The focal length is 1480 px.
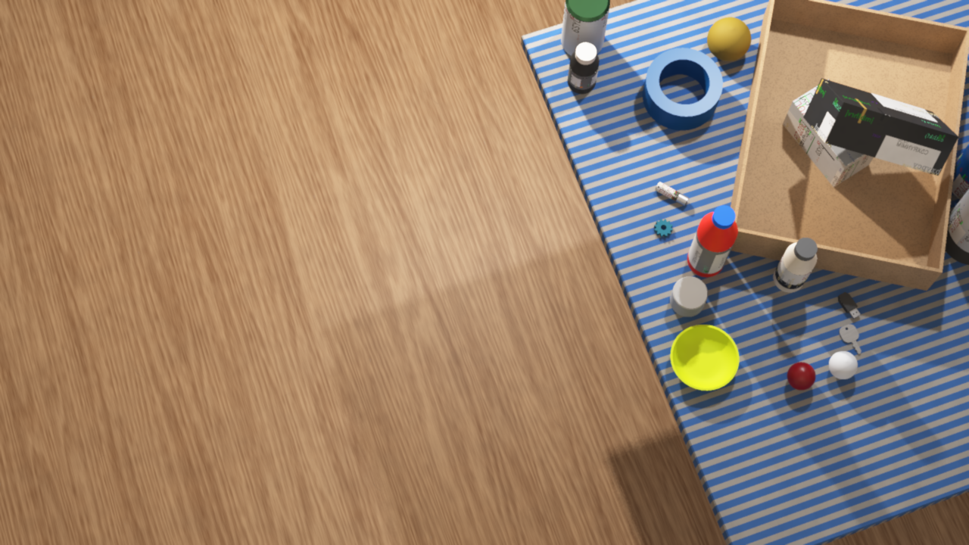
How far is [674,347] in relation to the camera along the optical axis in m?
2.103

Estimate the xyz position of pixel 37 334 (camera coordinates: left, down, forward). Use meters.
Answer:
(0.879, 0.121, 2.914)

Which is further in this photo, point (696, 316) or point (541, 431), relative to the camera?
point (541, 431)

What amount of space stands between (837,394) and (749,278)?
20.8cm

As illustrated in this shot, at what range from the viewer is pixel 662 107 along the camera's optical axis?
2201 mm

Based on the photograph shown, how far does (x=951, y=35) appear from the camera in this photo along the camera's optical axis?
2.240 metres

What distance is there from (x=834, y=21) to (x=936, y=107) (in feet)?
0.664

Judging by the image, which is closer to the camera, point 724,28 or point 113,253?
point 724,28

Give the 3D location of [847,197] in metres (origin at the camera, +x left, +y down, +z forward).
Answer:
(-0.539, -0.112, 2.202)

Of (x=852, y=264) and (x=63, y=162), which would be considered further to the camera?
(x=63, y=162)

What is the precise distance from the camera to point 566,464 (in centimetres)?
283.3

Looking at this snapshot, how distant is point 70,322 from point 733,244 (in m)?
1.451

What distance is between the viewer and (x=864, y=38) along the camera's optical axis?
2.296 metres

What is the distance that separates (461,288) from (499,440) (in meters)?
0.319

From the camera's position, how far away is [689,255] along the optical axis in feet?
7.046

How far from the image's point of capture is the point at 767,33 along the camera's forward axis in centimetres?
221.5

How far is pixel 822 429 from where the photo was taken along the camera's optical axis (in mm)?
2081

